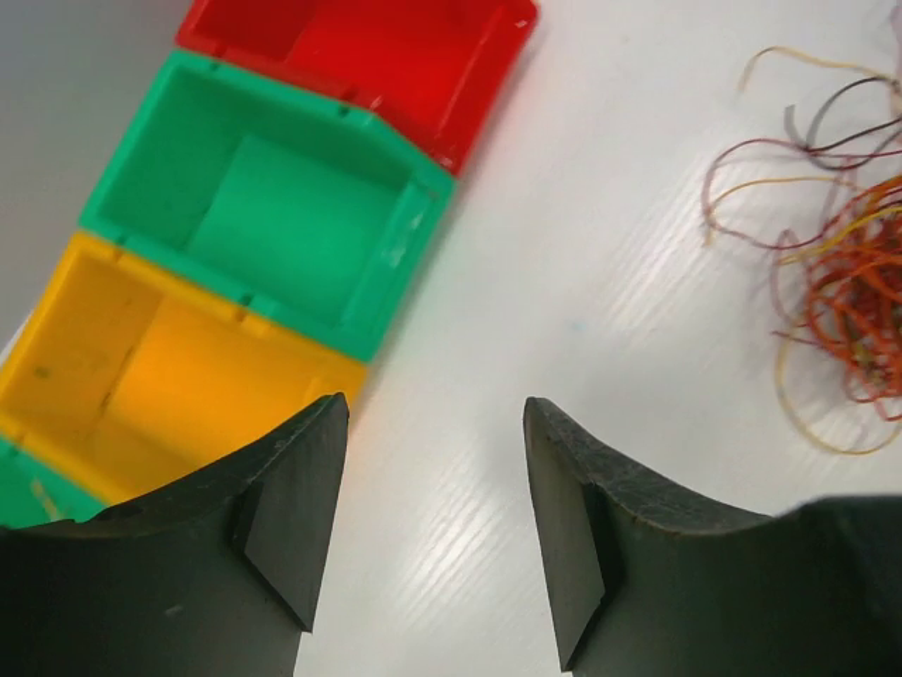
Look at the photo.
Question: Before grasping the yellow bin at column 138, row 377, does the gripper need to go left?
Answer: Yes

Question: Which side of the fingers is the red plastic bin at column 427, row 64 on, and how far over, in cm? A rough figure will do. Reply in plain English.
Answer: That's 1 cm left.

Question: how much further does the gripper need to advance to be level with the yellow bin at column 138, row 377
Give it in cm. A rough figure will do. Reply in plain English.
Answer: Looks like 14 cm.

